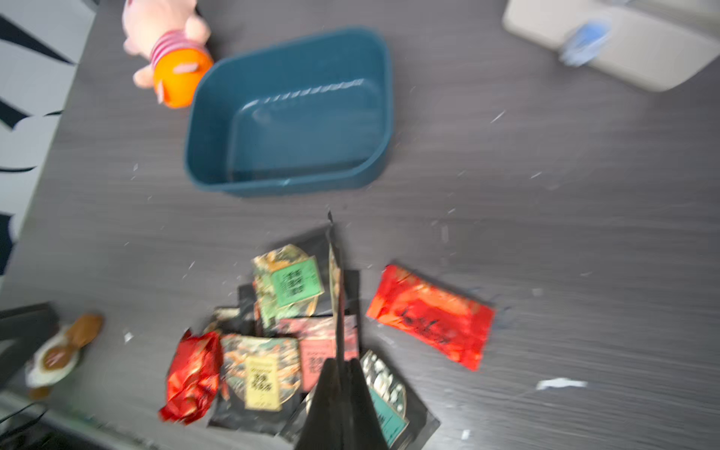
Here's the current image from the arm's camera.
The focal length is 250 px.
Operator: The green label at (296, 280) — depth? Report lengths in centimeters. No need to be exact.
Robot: approx. 27 centimeters
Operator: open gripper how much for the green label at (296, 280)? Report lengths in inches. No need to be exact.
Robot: approx. 2 inches
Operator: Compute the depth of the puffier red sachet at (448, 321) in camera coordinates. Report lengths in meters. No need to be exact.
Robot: approx. 0.24 meters
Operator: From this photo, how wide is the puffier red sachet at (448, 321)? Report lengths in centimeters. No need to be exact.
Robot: approx. 5 centimeters
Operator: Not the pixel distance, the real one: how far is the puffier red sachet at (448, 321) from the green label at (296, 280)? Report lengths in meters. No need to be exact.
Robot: approx. 0.15 meters
